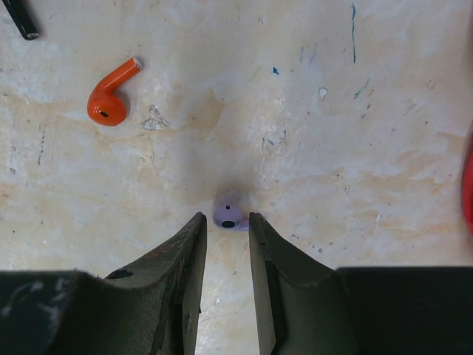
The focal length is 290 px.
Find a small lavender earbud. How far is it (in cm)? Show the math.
Location: (229, 218)
Opposite edges: (213, 217), (243, 217)
Span in the image = 243 - 213 = 30 px
True span: about 1.6 cm
Depth = focal length * true span / span in the image = 290 * 1.6 / 30 = 15.5 cm
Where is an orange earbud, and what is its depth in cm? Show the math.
Location: (106, 107)
Opposite edges: (102, 124), (120, 66)
Span in the image = sqrt((120 - 102)^2 + (124 - 66)^2) = 61 px
True span: about 2.7 cm
Depth = focal length * true span / span in the image = 290 * 2.7 / 61 = 12.8 cm
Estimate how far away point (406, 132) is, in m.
0.153
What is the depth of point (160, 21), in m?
0.123
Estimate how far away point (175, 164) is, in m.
0.148
